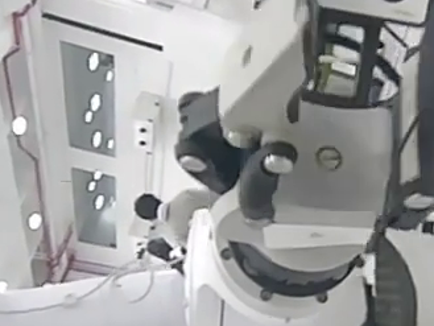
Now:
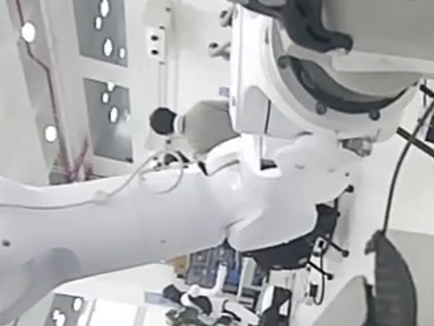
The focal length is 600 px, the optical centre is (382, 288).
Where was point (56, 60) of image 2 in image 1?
[45, 151]
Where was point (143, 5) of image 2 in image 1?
[133, 101]
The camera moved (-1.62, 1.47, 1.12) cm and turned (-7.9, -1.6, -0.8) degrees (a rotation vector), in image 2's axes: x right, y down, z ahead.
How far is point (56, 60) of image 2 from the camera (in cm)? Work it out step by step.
In image 1: (45, 151)
Lens distortion: too large to triangulate
Depth by eye ≈ 578.2 cm
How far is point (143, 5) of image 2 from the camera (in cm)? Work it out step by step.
In image 1: (133, 101)
Lens distortion: too large to triangulate
Depth by eye ≈ 564.5 cm
